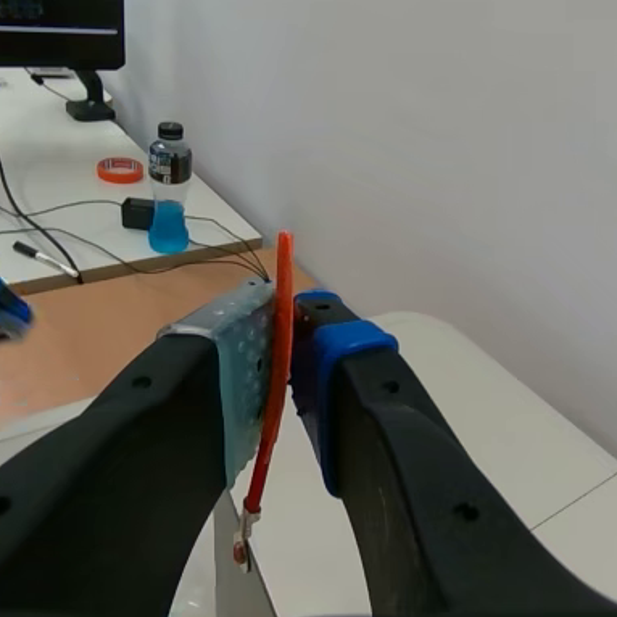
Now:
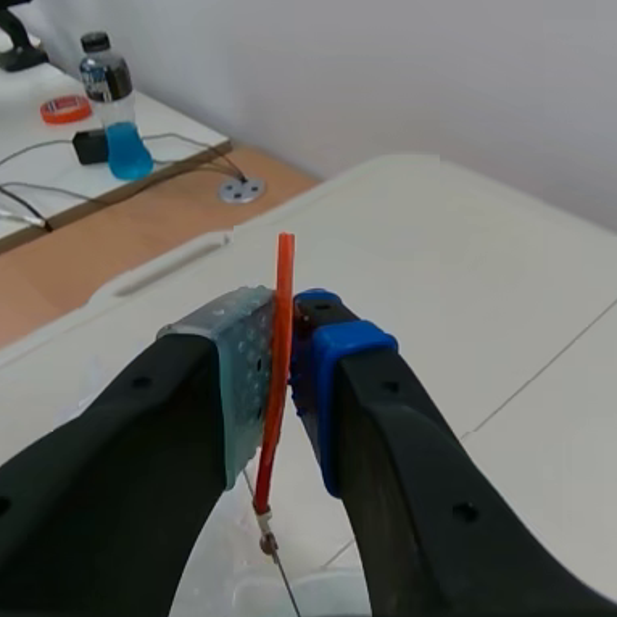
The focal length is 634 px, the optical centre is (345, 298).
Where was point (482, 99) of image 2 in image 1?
[498, 276]
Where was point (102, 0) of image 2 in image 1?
[180, 85]
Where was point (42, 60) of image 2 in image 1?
[109, 117]
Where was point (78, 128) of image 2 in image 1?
[129, 192]
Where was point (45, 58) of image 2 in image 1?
[112, 116]
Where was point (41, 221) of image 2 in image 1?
[74, 272]
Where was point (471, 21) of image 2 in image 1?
[503, 211]
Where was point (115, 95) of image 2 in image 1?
[174, 179]
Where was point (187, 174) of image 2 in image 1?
[217, 262]
